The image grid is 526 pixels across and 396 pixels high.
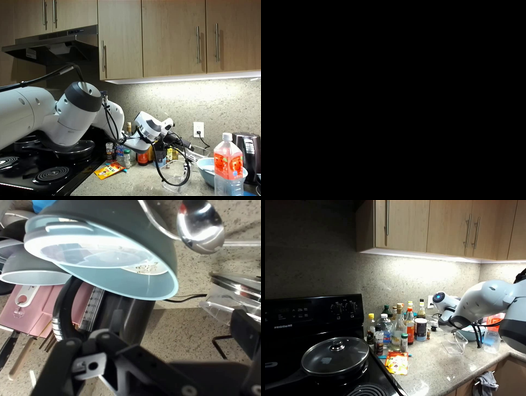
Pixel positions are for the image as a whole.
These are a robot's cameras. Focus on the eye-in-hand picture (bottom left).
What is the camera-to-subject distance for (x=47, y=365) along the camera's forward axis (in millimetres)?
93

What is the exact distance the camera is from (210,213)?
0.494 feet

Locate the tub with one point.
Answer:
[219, 311]

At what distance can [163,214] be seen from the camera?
281 millimetres

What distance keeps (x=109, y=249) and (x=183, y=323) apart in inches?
15.24

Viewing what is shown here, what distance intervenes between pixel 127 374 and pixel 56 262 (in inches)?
10.82

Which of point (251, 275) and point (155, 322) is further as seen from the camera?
point (155, 322)

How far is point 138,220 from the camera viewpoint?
215 mm

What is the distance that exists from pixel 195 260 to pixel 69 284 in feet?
0.788

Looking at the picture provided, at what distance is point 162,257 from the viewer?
21.3cm

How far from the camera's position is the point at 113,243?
20.9 cm

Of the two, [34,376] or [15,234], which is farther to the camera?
[34,376]

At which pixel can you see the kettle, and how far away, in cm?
[137, 317], 44.6 cm

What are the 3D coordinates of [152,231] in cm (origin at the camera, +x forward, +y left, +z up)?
(22.0, -2.5, 7.3)

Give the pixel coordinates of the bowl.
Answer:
[112, 279]

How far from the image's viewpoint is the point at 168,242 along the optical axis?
0.238m

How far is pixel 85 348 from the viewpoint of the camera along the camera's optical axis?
4.48 inches

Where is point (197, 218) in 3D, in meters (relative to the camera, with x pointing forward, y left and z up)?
(0.154, -0.053, 0.063)

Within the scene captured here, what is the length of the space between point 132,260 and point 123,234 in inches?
5.76

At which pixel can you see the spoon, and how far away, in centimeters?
(201, 227), 15.7 centimeters

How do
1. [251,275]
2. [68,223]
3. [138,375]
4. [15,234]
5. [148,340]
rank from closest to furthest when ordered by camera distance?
[138,375]
[68,223]
[251,275]
[15,234]
[148,340]
